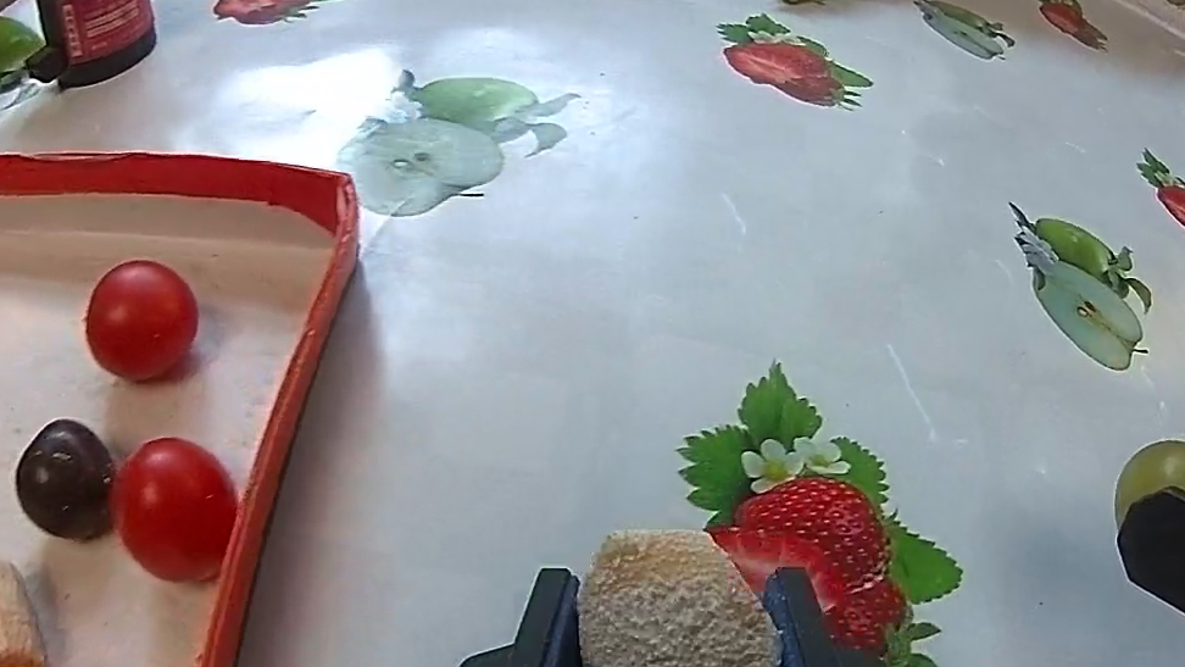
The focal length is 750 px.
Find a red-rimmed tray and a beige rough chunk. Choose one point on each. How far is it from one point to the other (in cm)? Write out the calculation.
Red-rimmed tray: at (39, 226), depth ≈ 18.9 cm
Beige rough chunk: at (677, 639), depth ≈ 10.1 cm
Gap across the image ≈ 24.0 cm
Depth gap = 18.9 − 10.1 = 8.8 cm
Straight-line distance = √(gap across the image² + depth gap²) = √(24.0² + 8.8²) = 25.6 cm
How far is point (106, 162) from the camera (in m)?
0.18
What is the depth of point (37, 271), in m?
0.18
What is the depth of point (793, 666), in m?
0.09
